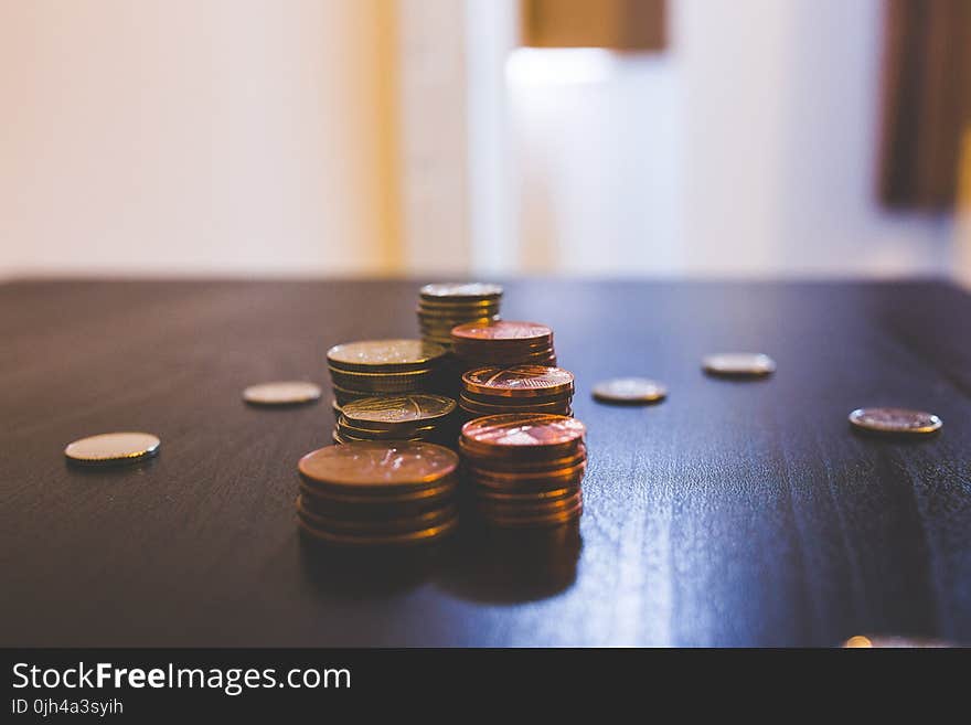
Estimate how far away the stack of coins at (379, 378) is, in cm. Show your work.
Edge pixels: (328, 373), (445, 352)
True size ≈ 2.0 cm
Size in the image = sqrt((445 - 328)^2 + (373 - 352)^2) = 119 px
Focal length ≈ 1250 px
Depth = focal length * true size / size in the image = 1250 * 2.0 / 119 = 21.0 cm
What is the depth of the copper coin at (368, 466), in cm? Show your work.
Edge pixels: (297, 466), (457, 466)
True size ≈ 2.2 cm
Size in the image = 457 - 297 = 160 px
Depth = focal length * true size / size in the image = 1250 * 2.2 / 160 = 17.2 cm
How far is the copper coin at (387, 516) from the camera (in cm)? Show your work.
Edge pixels: (298, 515), (455, 518)
True size ≈ 2.1 cm
Size in the image = sqrt((455 - 298)^2 + (518 - 515)^2) = 157 px
Depth = focal length * true size / size in the image = 1250 * 2.1 / 157 = 16.7 cm
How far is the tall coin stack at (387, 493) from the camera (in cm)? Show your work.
Edge pixels: (297, 493), (456, 493)
True size ≈ 2.1 cm
Size in the image = 456 - 297 = 159 px
Depth = focal length * true size / size in the image = 1250 * 2.1 / 159 = 16.5 cm
